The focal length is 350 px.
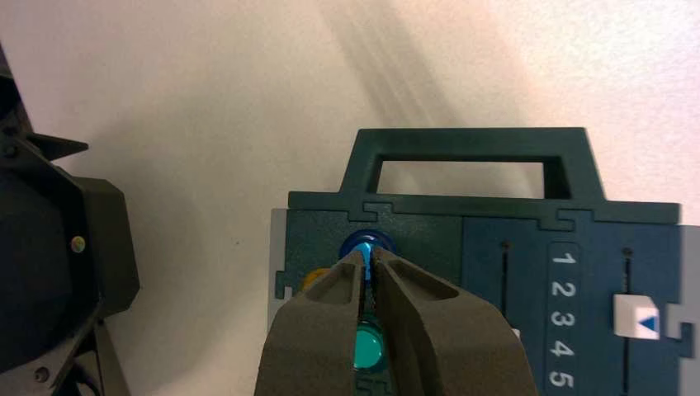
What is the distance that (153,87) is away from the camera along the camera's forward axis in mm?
333

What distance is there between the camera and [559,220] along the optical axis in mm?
176

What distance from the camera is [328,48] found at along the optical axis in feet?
0.977

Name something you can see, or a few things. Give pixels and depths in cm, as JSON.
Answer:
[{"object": "green button", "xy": [370, 346], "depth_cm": 18.7}]

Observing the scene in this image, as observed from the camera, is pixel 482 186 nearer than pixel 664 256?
No

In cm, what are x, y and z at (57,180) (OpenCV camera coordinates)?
(-17.7, -1.0, 21.2)

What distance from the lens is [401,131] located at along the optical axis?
19.5 centimetres

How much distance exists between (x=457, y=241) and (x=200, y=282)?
0.240 metres

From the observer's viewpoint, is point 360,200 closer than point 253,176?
Yes

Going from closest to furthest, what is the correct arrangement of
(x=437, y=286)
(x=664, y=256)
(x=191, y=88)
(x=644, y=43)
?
(x=437, y=286) < (x=664, y=256) < (x=644, y=43) < (x=191, y=88)

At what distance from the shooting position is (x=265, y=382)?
6.9 centimetres

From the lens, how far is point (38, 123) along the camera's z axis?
362 mm

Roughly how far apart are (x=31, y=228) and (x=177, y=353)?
0.611 feet

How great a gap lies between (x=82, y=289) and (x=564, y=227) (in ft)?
0.902

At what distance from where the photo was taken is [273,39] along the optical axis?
30.8cm

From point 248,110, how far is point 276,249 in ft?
0.512

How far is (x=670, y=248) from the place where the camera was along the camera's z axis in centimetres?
16.6

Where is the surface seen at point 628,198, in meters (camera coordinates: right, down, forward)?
(0.200, 0.002, 0.249)
